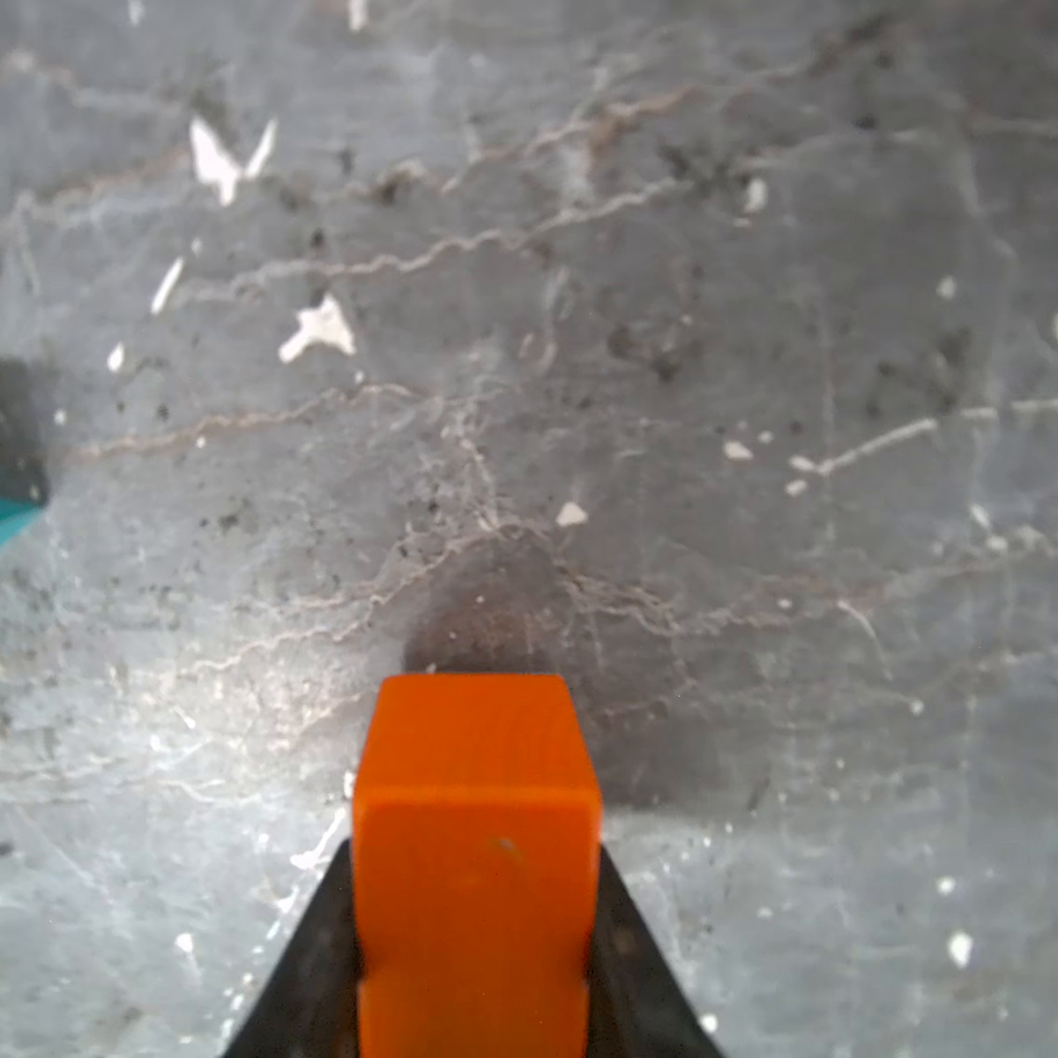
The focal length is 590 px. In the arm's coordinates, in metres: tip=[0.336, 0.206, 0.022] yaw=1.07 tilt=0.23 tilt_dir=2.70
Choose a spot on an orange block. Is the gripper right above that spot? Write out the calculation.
Orange block: at (474, 846)
Spot straight below the gripper: (490, 868)
Gap right in the picture ~ -0.002 m
Gap up in the picture ~ 0.020 m
Picture right, in the arm's axes = (cos(yaw), sin(yaw)) = (cos(1.07), sin(1.07)) = (0.480, 0.877)
Picture up, in the arm's axes = (-sin(yaw), cos(yaw)) = (-0.877, 0.480)
Move = gap right * picture right + gap up * picture up = -0.002 * (0.480, 0.877) + 0.020 * (-0.877, 0.480) = (-0.018, 0.008) m
Target = tip + move = (0.336, 0.206) + (-0.018, 0.008) = (0.318, 0.214) m
Length of the move = sqrt((-0.018)**2 + 0.008**2) = 0.01970 m
Lined up (within 0.02 m)? 0.01970 < 0.02, so yes
